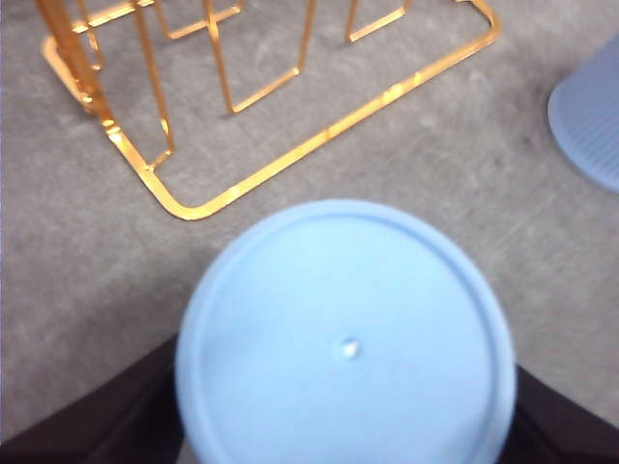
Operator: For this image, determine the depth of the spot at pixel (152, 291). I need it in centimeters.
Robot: Approximately 18 cm.
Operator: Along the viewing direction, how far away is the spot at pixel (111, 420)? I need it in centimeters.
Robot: Approximately 7 cm.
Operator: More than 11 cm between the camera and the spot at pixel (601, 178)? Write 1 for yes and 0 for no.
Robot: 1
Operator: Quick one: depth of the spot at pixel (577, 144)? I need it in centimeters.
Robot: Approximately 24 cm.
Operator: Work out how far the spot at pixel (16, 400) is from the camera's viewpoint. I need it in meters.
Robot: Approximately 0.16 m.
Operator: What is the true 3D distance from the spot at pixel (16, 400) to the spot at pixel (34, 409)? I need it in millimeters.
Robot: Approximately 7 mm.
